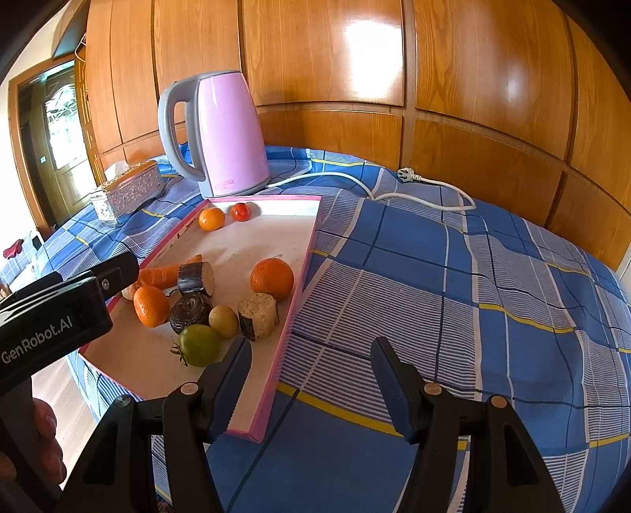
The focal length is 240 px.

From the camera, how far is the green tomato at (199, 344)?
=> 0.157 meters
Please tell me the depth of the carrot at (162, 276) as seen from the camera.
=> 0.217 meters
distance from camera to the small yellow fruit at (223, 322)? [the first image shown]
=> 0.179 meters
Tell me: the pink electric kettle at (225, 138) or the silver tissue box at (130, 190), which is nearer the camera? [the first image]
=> the pink electric kettle
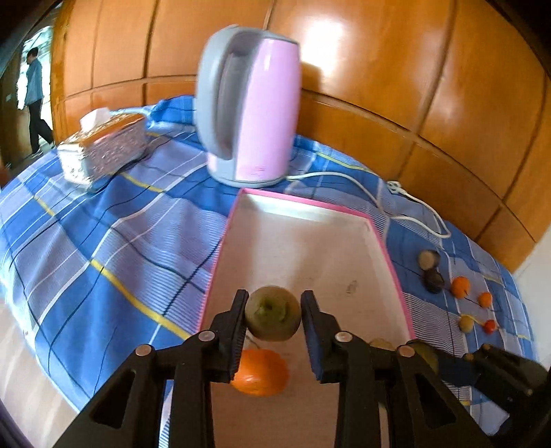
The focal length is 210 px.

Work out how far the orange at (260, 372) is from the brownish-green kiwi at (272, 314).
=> 0.052 meters
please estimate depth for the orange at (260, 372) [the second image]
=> 0.113 meters
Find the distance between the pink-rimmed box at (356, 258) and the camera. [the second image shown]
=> 0.255 meters
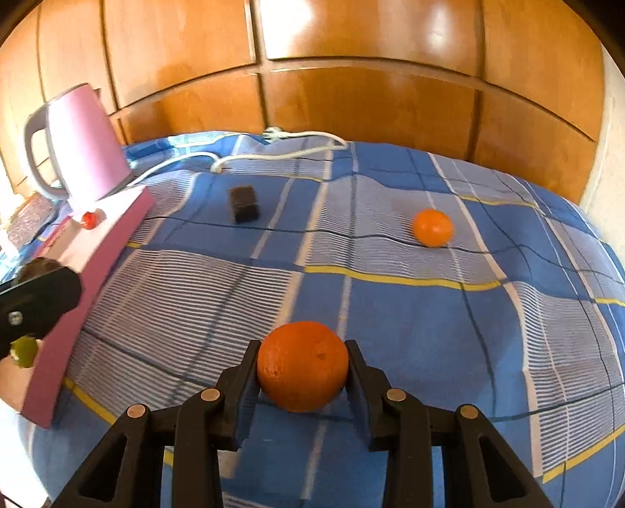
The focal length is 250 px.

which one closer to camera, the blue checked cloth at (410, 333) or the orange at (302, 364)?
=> the orange
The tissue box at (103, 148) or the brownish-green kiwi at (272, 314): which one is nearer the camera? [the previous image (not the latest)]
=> the brownish-green kiwi
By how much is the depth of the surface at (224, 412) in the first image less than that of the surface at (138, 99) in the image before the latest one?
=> 0.399 meters
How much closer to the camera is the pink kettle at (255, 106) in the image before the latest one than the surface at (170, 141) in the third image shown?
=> 0.199 meters
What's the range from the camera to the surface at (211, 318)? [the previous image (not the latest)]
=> 0.155 meters
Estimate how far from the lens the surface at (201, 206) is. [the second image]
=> 0.274 meters
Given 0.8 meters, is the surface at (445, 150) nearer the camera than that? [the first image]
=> yes
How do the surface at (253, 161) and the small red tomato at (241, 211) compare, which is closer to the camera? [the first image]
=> the small red tomato at (241, 211)
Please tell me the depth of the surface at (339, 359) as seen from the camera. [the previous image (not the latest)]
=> 0.068 meters
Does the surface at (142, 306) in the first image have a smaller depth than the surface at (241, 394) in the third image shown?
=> no
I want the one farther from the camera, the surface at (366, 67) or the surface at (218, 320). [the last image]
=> the surface at (366, 67)
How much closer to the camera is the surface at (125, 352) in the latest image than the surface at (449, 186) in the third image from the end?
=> 0.262 meters
